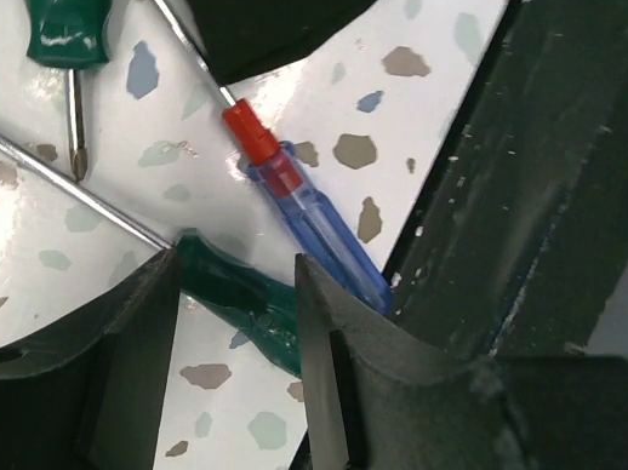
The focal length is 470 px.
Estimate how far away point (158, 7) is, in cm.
16.7
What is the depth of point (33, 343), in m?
0.077
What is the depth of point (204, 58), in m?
0.171
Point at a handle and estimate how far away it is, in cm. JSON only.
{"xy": [247, 299], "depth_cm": 16.8}
